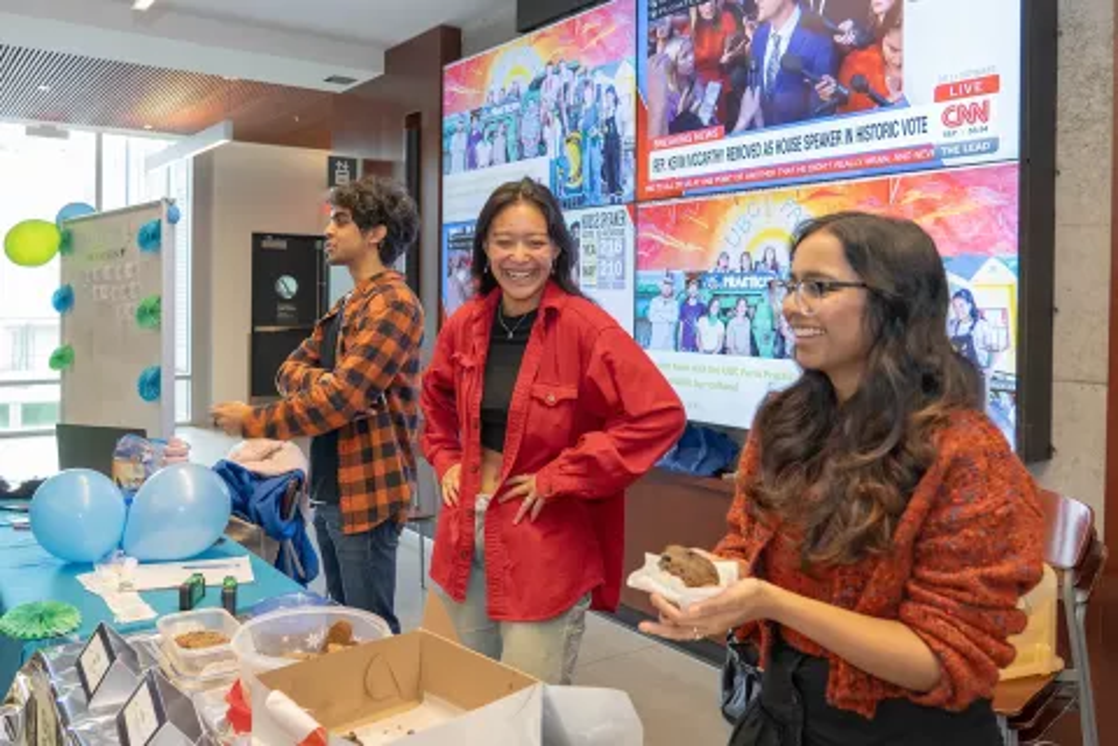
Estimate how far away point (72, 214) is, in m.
4.234
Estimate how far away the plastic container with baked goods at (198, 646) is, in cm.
147.2
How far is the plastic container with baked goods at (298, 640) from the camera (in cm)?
138.6
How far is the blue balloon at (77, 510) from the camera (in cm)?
202.0
